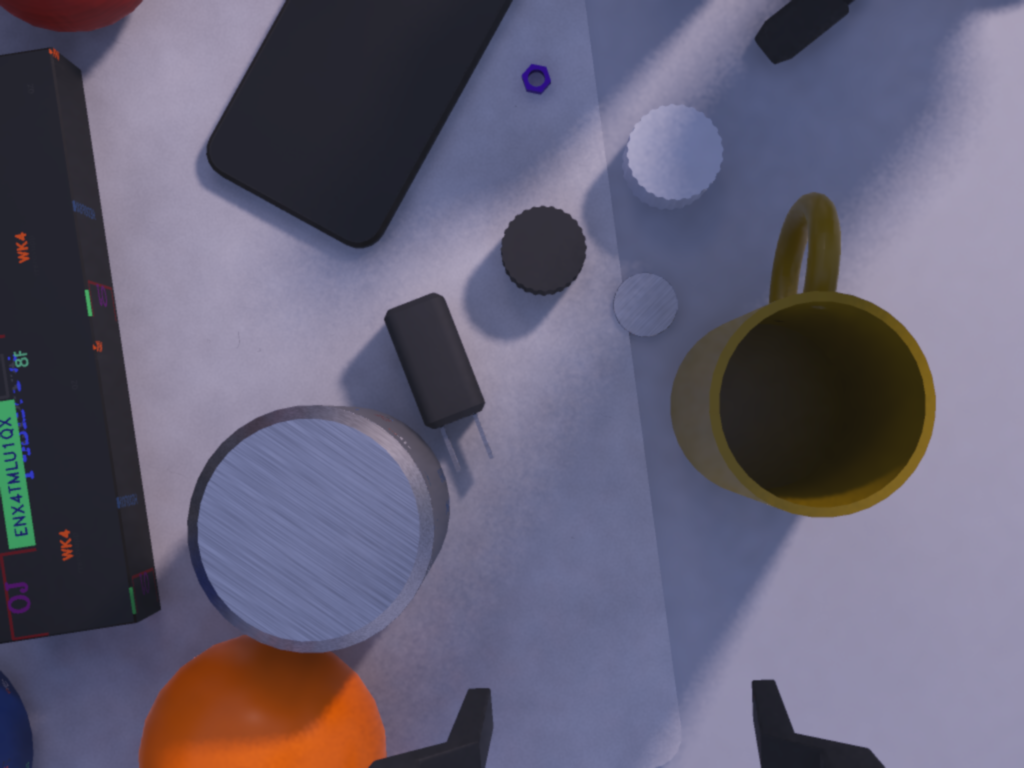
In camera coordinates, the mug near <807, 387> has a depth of 55.3 cm.
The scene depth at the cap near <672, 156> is 53.3 cm.
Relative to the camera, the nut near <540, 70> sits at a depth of 55.4 cm.
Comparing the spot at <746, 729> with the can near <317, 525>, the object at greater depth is the spot at <746, 729>.
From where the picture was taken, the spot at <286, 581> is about 44.5 cm away.
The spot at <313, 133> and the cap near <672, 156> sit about 13.1 cm from each other.
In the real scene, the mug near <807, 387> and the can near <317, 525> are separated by 20.2 cm, point to point.
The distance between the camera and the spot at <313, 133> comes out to 55.0 cm.
